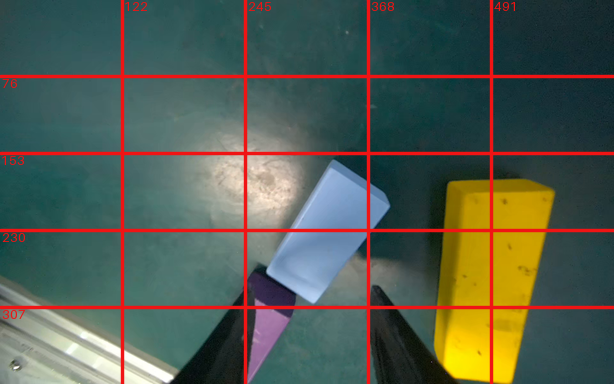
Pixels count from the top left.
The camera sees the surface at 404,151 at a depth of 9.3 cm.
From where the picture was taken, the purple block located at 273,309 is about 10.6 cm away.
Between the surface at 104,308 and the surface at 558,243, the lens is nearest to the surface at 558,243.
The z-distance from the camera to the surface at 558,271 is 9.7 cm.
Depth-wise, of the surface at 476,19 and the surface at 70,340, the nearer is the surface at 476,19.
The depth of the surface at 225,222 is 11.6 cm.
